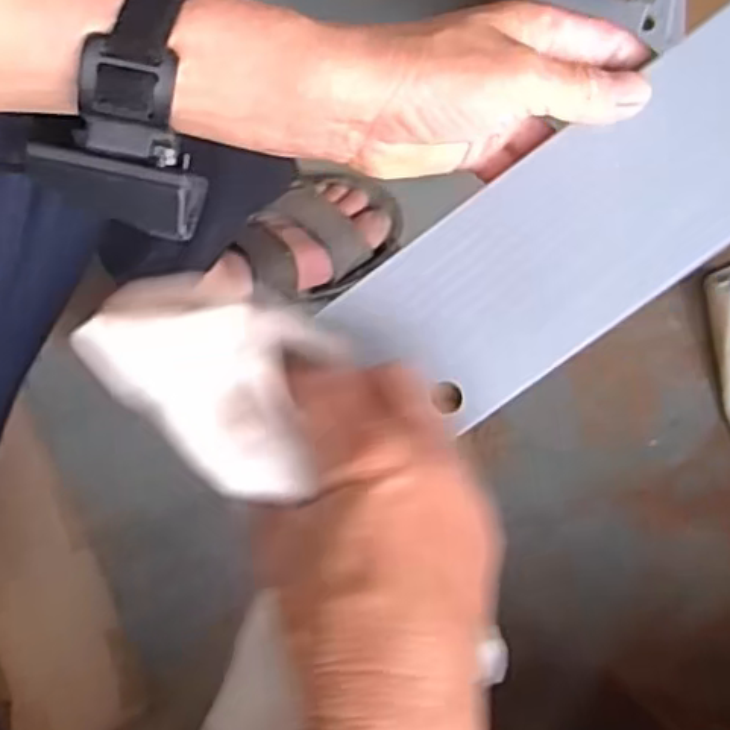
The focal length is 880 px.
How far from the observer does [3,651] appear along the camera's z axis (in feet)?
1.829

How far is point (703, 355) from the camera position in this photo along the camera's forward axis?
2.558 ft

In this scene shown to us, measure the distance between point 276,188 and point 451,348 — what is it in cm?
32.0

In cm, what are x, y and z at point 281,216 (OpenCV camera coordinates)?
(-7.1, -13.0, 75.6)

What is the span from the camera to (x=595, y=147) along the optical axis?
0.367 metres

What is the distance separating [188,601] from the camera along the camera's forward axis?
77.5cm

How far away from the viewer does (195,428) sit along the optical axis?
338 millimetres

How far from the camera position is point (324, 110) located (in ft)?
1.082

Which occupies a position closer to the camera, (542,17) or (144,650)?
(542,17)

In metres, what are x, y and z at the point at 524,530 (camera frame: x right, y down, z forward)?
(0.137, 0.136, 0.774)

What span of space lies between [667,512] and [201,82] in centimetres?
59.4

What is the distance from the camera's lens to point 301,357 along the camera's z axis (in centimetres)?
38.5

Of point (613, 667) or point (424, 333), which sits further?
point (613, 667)

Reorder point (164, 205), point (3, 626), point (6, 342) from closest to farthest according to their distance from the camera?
point (164, 205)
point (6, 342)
point (3, 626)

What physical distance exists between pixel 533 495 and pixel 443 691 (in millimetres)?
489

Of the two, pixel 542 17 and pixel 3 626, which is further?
pixel 3 626

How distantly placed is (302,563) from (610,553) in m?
0.520

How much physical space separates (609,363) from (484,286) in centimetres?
42.3

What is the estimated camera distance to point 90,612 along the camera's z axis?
2.224 ft

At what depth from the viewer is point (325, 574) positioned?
310 millimetres

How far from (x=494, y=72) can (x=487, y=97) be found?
0.010 metres

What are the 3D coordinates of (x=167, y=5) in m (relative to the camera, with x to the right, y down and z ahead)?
(-0.074, -0.135, 0.320)

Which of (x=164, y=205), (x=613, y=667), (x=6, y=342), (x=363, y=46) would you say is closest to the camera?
(x=363, y=46)
